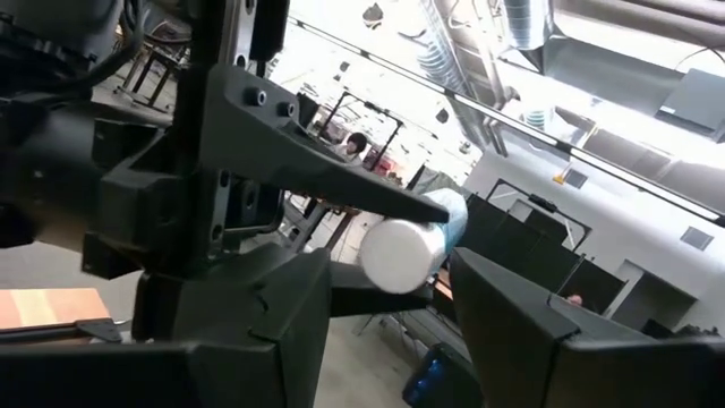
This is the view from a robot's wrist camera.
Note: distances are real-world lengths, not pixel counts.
The spot at pixel (143, 78) is how far from the spot at pixel (66, 17)? 6.5 meters
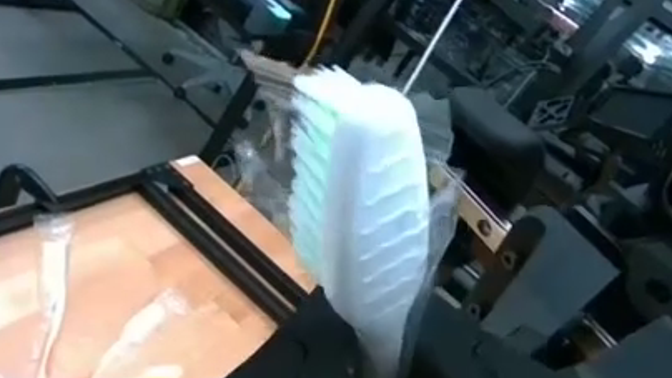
The spot at pixel (27, 0) is how far from the spot at pixel (175, 265)? 2.8 meters
